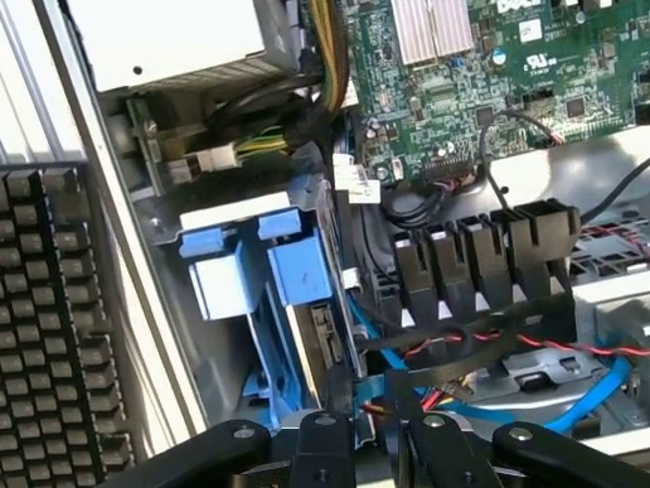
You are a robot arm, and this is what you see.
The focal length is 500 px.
Operator: Find which of the disk @ [316, 341] and the black keyboard @ [19, 317] lies farther from the camera.
Robot: black keyboard
Operator: is the spot at [122, 80] more distant from the lens than the blue carriers @ [232, 271]
Robot: no
Operator: For this image, is the spot at [217, 264] less than 300 millimetres away from the camera?
Robot: yes
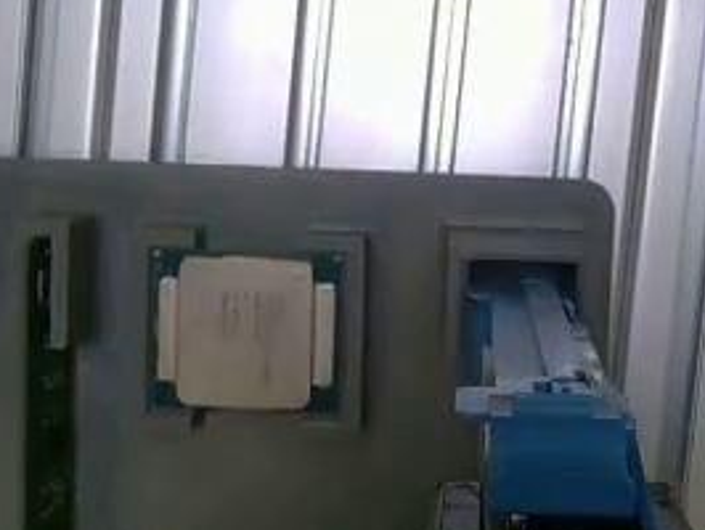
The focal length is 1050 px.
Operator: Find which of the spot at [610, 308] and the disk @ [544, 449] lies farther from the camera.
Robot: spot at [610, 308]
Operator: For this image, is the spot at [507, 67] less than 200 millimetres away from the camera?
Robot: no
